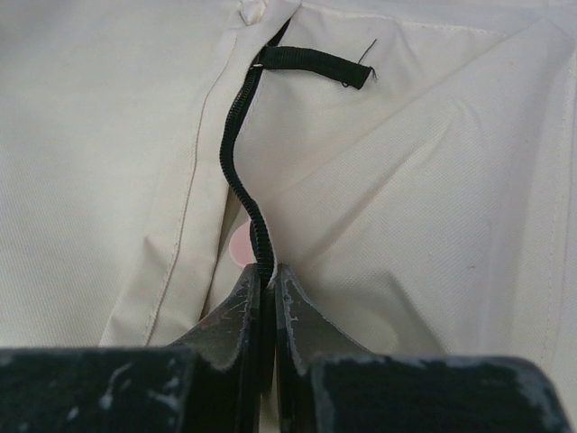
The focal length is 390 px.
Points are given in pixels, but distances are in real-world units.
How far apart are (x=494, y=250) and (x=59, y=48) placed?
279mm

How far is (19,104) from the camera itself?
23.0 centimetres

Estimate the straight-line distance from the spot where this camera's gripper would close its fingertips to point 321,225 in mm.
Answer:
53

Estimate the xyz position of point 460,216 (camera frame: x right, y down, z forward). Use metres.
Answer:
(0.084, 0.000, 0.191)

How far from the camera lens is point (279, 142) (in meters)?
0.214

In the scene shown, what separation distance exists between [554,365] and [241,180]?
170mm

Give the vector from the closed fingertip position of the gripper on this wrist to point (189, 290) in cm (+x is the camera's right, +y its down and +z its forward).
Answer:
(-4.2, 1.5, 4.2)

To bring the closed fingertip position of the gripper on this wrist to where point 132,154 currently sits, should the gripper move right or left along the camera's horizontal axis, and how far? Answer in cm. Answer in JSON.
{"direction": "left", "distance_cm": 8.2}

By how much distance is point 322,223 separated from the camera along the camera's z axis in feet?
0.637

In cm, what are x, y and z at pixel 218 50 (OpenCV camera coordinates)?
(-4.1, -9.8, 23.0)

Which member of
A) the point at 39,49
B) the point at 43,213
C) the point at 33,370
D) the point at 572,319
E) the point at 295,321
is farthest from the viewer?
the point at 39,49

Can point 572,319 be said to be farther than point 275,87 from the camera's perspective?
No

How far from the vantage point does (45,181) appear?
0.712 feet

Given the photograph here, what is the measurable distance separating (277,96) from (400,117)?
0.069 meters

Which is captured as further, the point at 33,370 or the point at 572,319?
the point at 572,319

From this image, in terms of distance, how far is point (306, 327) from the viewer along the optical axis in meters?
0.088

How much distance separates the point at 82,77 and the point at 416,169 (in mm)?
205

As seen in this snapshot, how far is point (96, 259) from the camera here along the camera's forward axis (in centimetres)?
20.4

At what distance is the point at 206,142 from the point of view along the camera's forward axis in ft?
0.688

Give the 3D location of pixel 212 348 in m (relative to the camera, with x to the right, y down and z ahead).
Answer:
(-0.015, 0.025, 0.074)

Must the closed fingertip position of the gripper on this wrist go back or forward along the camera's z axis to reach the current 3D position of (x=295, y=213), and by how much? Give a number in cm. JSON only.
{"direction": "forward", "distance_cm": 4.9}

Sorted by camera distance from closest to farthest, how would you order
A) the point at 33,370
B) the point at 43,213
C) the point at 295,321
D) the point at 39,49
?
1. the point at 33,370
2. the point at 295,321
3. the point at 43,213
4. the point at 39,49

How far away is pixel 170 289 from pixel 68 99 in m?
0.137

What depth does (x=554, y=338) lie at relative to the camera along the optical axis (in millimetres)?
176

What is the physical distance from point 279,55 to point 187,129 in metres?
0.067

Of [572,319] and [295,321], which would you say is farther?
[572,319]

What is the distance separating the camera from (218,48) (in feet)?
0.756
